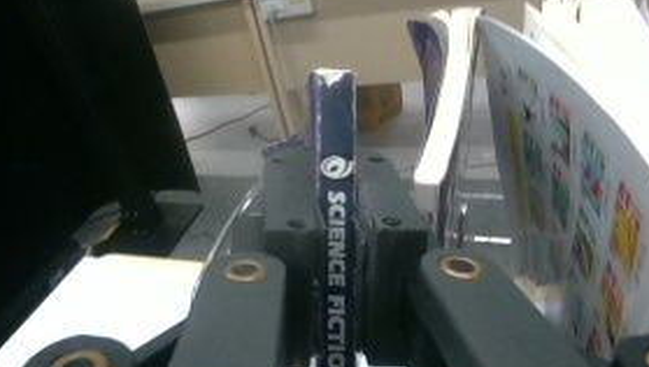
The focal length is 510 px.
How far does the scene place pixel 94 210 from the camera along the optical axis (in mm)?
1720

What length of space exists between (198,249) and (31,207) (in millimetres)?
525

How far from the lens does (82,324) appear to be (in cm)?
52.4

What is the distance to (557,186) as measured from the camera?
0.246 metres

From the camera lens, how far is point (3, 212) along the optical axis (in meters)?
1.357

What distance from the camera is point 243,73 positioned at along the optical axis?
1.761 metres

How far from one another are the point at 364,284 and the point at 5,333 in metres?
1.618

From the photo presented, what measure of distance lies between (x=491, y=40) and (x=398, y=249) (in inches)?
8.48

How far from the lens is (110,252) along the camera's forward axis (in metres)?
1.640

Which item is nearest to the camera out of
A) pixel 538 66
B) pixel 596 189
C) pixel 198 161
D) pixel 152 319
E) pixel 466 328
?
pixel 466 328

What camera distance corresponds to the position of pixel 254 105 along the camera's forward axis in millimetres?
2482

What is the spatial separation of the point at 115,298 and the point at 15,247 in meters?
1.088

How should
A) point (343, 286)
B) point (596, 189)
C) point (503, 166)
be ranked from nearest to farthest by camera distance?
point (343, 286)
point (596, 189)
point (503, 166)

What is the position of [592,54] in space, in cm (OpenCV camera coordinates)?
(10.8, -5.3, 21.3)

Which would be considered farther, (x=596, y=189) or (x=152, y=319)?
(x=152, y=319)

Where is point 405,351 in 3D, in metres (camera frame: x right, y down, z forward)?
(0.013, 0.027, 0.083)

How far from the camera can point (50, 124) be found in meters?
1.493

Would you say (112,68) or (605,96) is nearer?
(605,96)

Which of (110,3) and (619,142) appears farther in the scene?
(110,3)

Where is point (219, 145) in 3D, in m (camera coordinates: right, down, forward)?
(-0.470, -0.172, 2.222)

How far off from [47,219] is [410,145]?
4.246 ft

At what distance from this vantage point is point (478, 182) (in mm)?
1693

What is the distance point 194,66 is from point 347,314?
183.2cm
